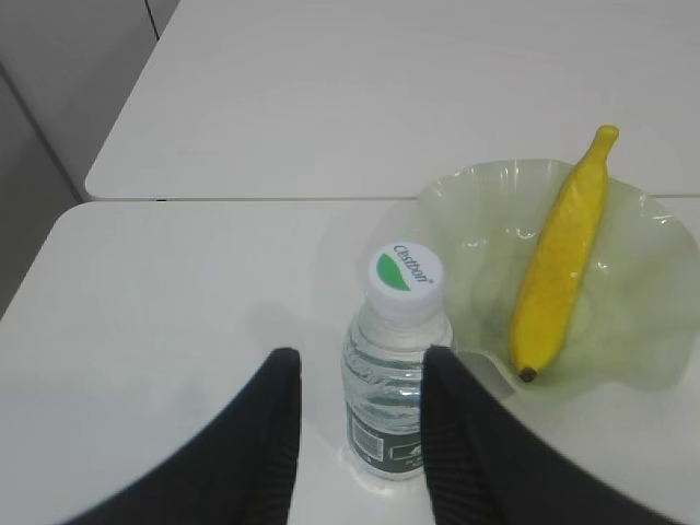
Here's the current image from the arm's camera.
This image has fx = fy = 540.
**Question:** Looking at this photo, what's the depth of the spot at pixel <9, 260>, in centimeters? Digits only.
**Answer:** 115.2

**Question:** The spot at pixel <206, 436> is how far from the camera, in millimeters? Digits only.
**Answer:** 81

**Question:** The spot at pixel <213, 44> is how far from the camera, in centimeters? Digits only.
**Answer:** 72.4

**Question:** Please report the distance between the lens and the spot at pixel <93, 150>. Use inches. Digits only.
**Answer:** 48.5

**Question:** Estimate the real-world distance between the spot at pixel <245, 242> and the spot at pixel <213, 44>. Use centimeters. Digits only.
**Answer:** 37.2

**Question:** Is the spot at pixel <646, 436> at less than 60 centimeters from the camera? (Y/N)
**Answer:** Y.

